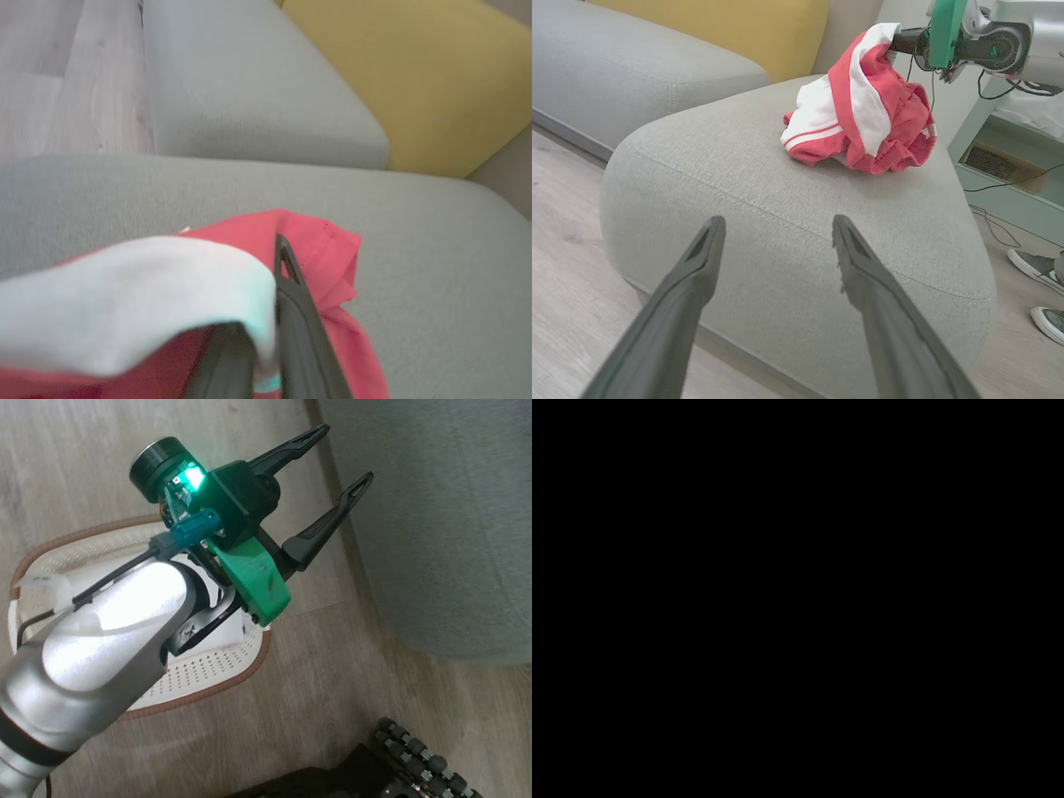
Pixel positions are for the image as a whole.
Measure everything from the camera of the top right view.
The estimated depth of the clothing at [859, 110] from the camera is 31.1 cm.
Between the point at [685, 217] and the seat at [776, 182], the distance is 11.9 cm.
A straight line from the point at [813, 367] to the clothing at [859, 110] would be 32.8 cm long.
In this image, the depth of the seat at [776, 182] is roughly 33.7 cm.
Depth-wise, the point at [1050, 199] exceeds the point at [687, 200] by 93.1 cm.
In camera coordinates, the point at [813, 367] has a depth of 35.7 cm.
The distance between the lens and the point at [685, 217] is 32.6 cm.
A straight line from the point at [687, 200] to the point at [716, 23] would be 99.6 cm long.
